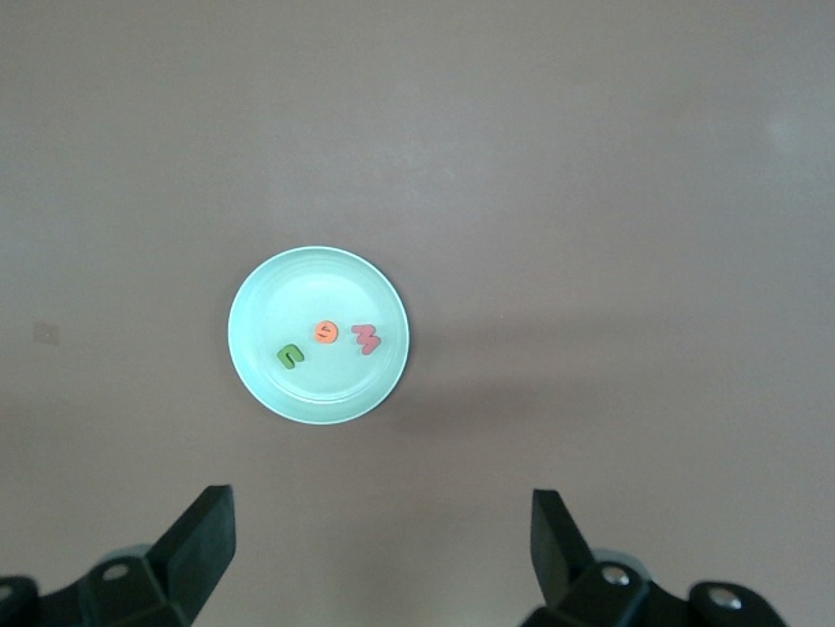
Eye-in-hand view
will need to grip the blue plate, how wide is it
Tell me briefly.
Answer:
19.7 cm wide.
